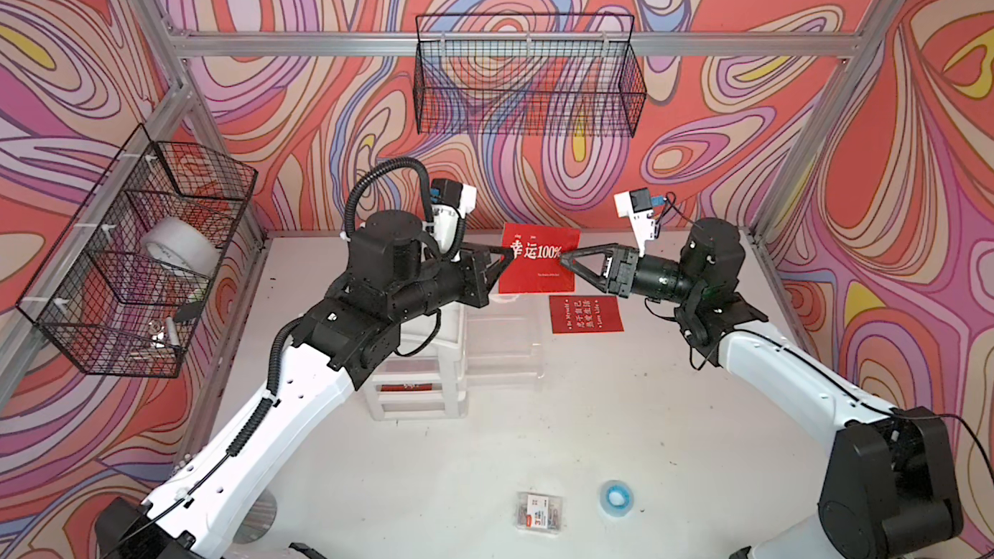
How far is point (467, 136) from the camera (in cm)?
108.1
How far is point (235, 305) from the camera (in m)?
1.153
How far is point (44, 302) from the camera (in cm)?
62.8
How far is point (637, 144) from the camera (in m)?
1.108
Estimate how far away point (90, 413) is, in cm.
75.1
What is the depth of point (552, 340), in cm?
104.8
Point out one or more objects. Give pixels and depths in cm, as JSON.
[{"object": "blue tape roll", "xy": [618, 497], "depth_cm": 85.1}, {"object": "white tape roll in basket", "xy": [167, 239], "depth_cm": 76.7}]
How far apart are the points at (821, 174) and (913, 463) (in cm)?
74.0
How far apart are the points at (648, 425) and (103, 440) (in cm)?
86.0
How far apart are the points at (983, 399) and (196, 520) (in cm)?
93.5
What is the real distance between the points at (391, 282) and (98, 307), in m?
0.471
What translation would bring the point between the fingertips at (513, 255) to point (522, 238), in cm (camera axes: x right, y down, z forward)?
1.2, -2.2, 0.7
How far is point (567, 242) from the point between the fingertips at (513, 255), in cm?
11.4
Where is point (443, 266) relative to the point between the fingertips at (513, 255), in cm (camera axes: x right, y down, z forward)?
-8.5, 1.7, -8.3
